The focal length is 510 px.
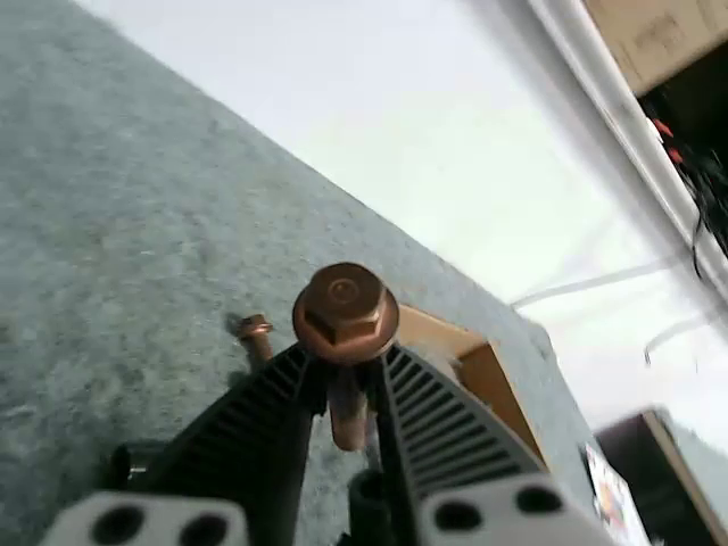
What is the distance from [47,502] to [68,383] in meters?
0.05

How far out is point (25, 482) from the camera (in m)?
0.17

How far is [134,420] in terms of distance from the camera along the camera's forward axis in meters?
0.21

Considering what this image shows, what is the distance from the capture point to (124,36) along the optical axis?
38.1 centimetres

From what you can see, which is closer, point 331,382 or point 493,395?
point 331,382

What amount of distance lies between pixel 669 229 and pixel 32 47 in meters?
0.71

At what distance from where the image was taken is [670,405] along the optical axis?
1.17 meters

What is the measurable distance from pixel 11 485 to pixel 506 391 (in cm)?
36.1

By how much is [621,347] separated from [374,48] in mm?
735

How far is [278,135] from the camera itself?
0.47 m

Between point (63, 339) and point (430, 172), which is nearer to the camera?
point (63, 339)

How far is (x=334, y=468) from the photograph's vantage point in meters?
0.28

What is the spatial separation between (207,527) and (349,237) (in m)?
0.41

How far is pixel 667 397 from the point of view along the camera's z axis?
44.71 inches

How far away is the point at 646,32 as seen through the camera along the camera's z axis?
0.46 m

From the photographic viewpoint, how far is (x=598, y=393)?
1049 millimetres

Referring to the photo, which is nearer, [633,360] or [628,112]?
[628,112]

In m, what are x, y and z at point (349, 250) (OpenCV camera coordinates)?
(-0.013, -0.021, 0.461)

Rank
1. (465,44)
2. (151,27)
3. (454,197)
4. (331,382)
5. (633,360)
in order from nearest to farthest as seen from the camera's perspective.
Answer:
1. (331,382)
2. (151,27)
3. (465,44)
4. (454,197)
5. (633,360)

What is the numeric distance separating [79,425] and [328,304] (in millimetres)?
139

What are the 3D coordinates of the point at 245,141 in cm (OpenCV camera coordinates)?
(-10.0, -11.2, 43.2)

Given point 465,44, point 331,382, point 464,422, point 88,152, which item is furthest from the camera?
point 465,44

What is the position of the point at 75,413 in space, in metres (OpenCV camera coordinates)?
(-0.110, 0.053, 0.196)
